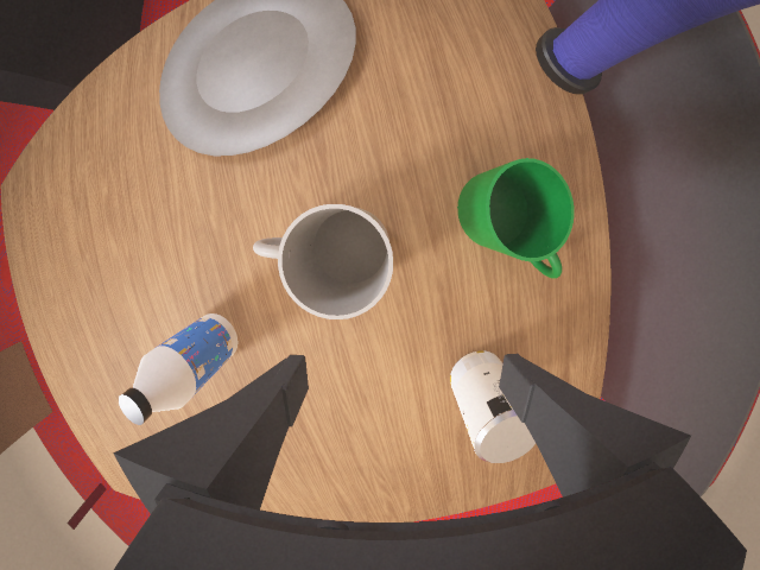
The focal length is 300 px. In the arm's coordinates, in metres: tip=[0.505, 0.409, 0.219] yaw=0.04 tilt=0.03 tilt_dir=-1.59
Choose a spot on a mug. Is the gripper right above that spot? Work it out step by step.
Mug: pixel (333, 260)
Spot straight below the gripper: (392, 274)
Error right in the image ≈ -0.061 m
Error up in the image ≈ 0.015 m
Image right, in the arm's axes = (cos(yaw), sin(yaw)) = (cos(0.04), sin(0.04)) = (0.999, 0.040)
Image up, in the arm's axes = (-sin(yaw), cos(yaw)) = (-0.040, 0.999)
Move = error right * image right + error up * image up = -0.061 * (0.999, 0.040) + 0.015 * (-0.040, 0.999) = (-0.062, 0.013) m
Target = tip + move = (0.505, 0.409) + (-0.062, 0.013) = (0.443, 0.422) m
Length of the move = sqrt((-0.062)^2 + 0.013^2) = 0.063 m
Lined up (within 0.02 m)? 0.063 >= 0.02, so no
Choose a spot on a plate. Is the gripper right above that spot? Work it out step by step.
Plate: pixel (253, 71)
Spot straight below the gripper: (392, 274)
Error right in the image ≈ -0.155 m
Error up in the image ≈ 0.233 m
Image right, in the arm's axes = (cos(yaw), sin(yaw)) = (cos(0.04), sin(0.04)) = (0.999, 0.040)
Image up, in the arm's axes = (-sin(yaw), cos(yaw)) = (-0.040, 0.999)
Move = error right * image right + error up * image up = -0.155 * (0.999, 0.040) + 0.233 * (-0.040, 0.999) = (-0.164, 0.227) m
Target = tip + move = (0.505, 0.409) + (-0.164, 0.227) = (0.341, 0.636) m
Length of the move = sqrt((-0.164)^2 + 0.227^2) = 0.280 m
Lined up (within 0.02 m)? 0.280 >= 0.02, so no
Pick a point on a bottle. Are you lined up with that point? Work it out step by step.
Bottle: pixel (179, 367)
Spot straight below the gripper: (392, 274)
Error right in the image ≈ -0.191 m
Error up in the image ≈ -0.061 m
Image right, in the arm's axes = (cos(yaw), sin(yaw)) = (cos(0.04), sin(0.04)) = (0.999, 0.040)
Image up, in the arm's axes = (-sin(yaw), cos(yaw)) = (-0.040, 0.999)
Move = error right * image right + error up * image up = -0.191 * (0.999, 0.040) + (-0.061) * (-0.040, 0.999) = (-0.188, -0.069) m
Target = tip + move = (0.505, 0.409) + (-0.188, -0.069) = (0.317, 0.340) m
Length of the move = sqrt((-0.188)^2 + (-0.069)^2) = 0.200 m
Lined up (within 0.02 m)? 0.200 >= 0.02, so no
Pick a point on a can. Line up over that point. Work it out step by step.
Can: pixel (488, 409)
Spot straight below the gripper: (392, 274)
Error right in the image ≈ 0.081 m
Error up in the image ≈ -0.094 m
Image right, in the arm's axes = (cos(yaw), sin(yaw)) = (cos(0.04), sin(0.04)) = (0.999, 0.040)
Image up, in the arm's axes = (-sin(yaw), cos(yaw)) = (-0.040, 0.999)
Move = error right * image right + error up * image up = 0.081 * (0.999, 0.040) + (-0.094) * (-0.040, 0.999) = (0.085, -0.091) m
Target = tip + move = (0.505, 0.409) + (0.085, -0.091) = (0.590, 0.318) m
Length of the move = sqrt(0.085^2 + (-0.091)^2) = 0.125 m
Lined up already (within 0.02 m)? 0.125 >= 0.02, so no
